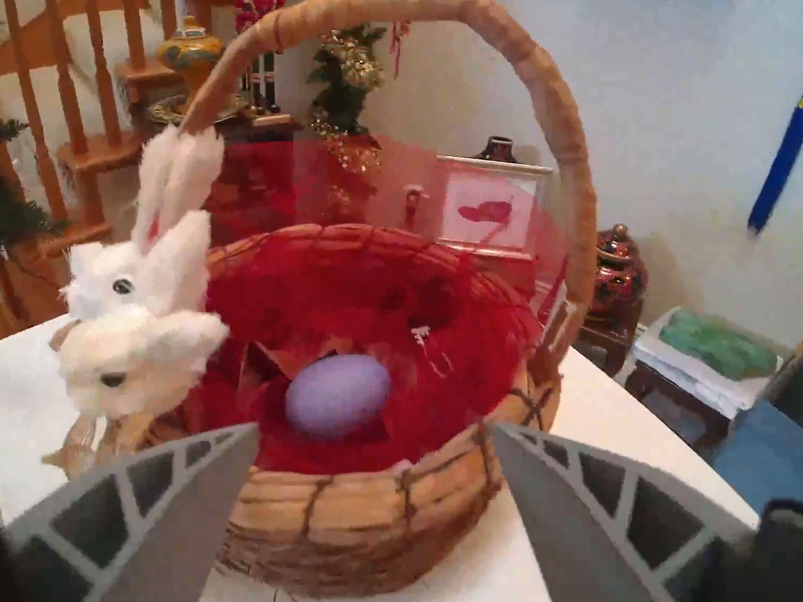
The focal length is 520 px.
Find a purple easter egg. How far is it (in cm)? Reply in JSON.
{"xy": [337, 398], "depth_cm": 24.2}
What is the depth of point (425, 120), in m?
1.54
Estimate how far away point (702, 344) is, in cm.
116.8
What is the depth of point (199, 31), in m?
1.09
